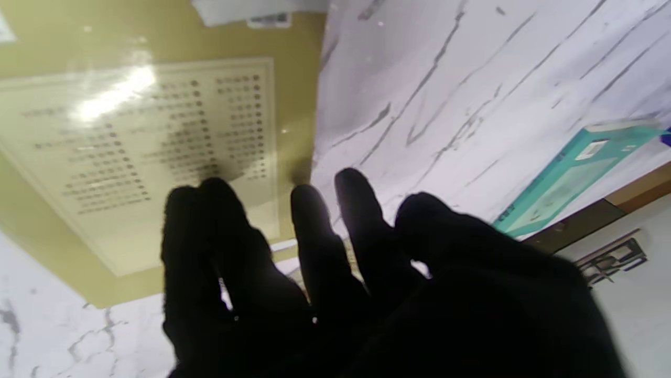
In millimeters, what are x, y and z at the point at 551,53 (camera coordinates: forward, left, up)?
(180, -143, 87)

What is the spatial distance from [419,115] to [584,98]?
7.13 inches

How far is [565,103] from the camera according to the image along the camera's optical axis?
23.1 cm

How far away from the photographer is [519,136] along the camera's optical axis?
238 millimetres

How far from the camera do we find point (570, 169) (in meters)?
0.319

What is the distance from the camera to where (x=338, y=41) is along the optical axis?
117 mm

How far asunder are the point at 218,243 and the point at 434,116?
143 mm

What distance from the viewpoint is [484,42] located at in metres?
0.151

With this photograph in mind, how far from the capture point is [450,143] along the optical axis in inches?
7.89

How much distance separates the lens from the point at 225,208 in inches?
4.09

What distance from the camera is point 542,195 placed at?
13.18 inches

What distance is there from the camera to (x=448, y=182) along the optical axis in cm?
23.4

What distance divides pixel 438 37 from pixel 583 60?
144 millimetres

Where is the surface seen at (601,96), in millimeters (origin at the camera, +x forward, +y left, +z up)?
(248, -241, 83)

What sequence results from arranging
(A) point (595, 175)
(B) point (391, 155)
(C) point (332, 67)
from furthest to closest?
1. (A) point (595, 175)
2. (B) point (391, 155)
3. (C) point (332, 67)

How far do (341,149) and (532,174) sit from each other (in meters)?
0.254

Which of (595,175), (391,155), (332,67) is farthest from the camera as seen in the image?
(595,175)

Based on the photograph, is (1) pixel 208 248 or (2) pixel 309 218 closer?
(1) pixel 208 248

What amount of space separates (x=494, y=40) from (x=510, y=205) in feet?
0.773

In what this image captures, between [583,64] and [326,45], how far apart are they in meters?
0.205

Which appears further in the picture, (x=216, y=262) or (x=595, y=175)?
(x=595, y=175)

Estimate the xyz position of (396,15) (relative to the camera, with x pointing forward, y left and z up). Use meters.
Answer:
(0.120, -0.029, 0.074)

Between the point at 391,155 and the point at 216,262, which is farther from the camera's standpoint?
the point at 391,155
